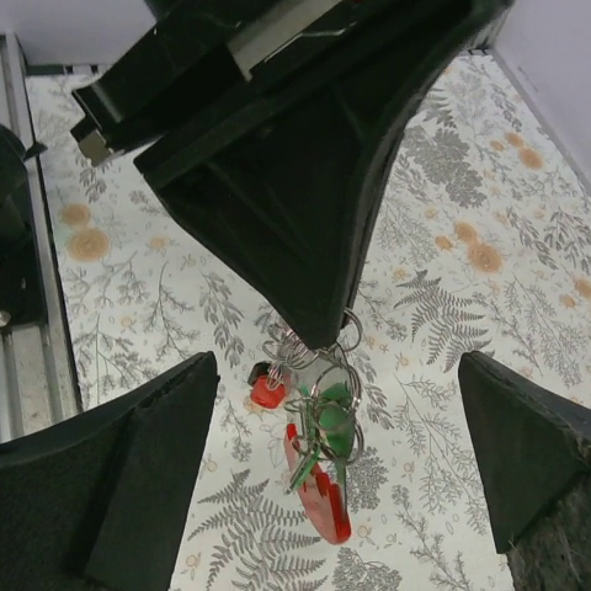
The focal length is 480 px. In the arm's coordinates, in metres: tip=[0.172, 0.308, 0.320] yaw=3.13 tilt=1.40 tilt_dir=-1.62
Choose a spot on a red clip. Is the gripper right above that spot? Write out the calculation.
Red clip: at (319, 493)
Going straight down, the gripper lands at: (319, 396)
Offset right in the picture ≈ 0.004 m
Offset up in the picture ≈ -0.032 m
Picture right, in the arm's axes = (cos(yaw), sin(yaw)) = (cos(3.13), sin(3.13)) = (-1.000, 0.012)
Picture up, in the arm's axes = (-sin(yaw), cos(yaw)) = (-0.012, -1.000)
Move = offset right × picture right + offset up × picture up = 0.004 × (-1.000, 0.012) + (-0.032) × (-0.012, -1.000) = (-0.004, 0.032) m
Target = tip + move = (0.172, 0.308) + (-0.004, 0.032) = (0.168, 0.340) m
Length of the move = √((-0.004)² + 0.032²) = 0.032 m
Lined up (within 0.02 m)? 0.032 ≥ 0.02, so no
